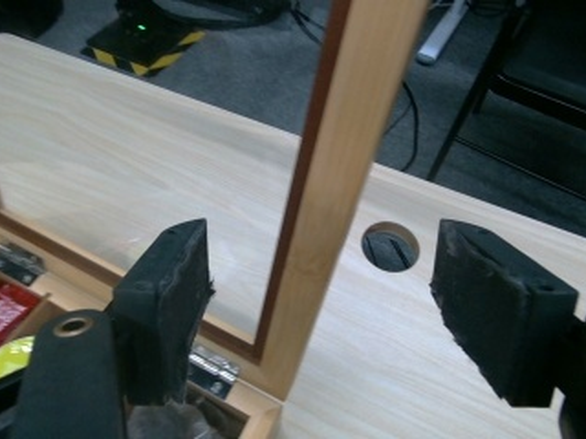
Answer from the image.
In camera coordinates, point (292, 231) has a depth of 0.147 m.
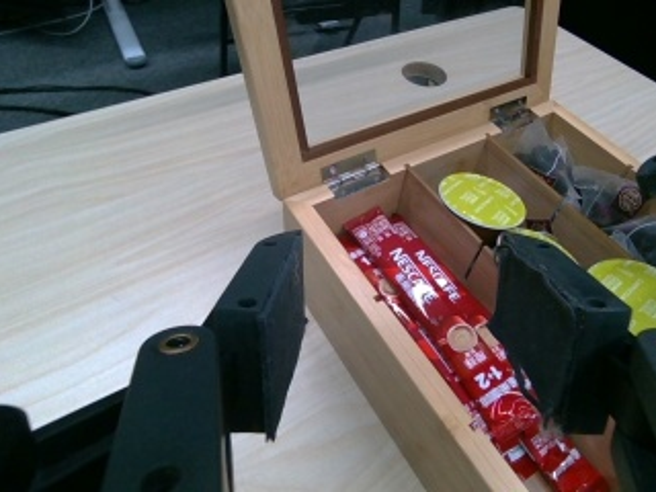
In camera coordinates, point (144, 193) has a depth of 0.350 m.
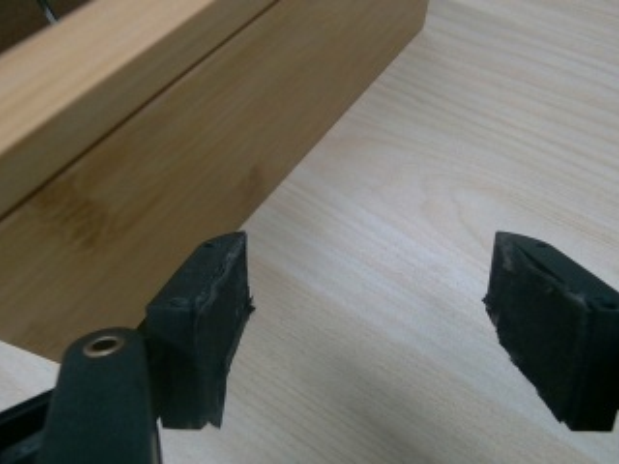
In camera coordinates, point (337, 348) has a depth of 0.144 m.
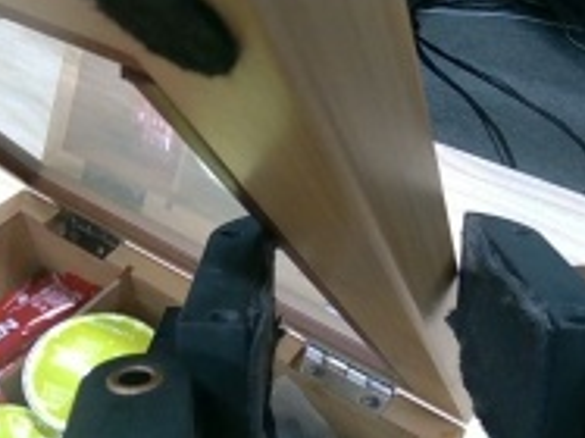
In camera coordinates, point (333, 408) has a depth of 0.250 m.
